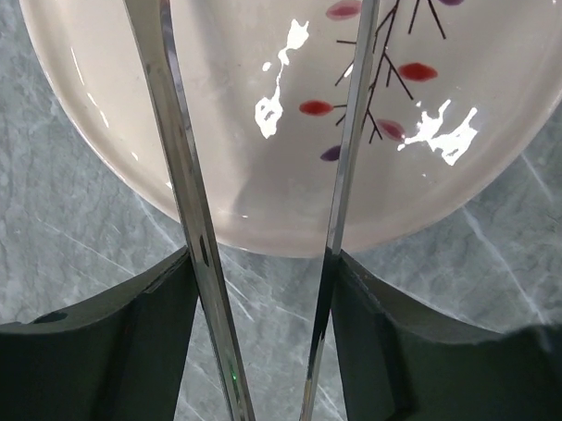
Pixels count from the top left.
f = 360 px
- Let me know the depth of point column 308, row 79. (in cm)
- About 14.3 centimeters from the camera.
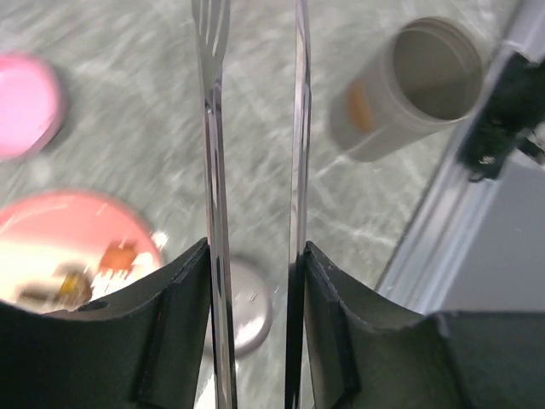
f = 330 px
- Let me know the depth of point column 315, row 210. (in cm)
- About 43.1 centimeters from the camera.
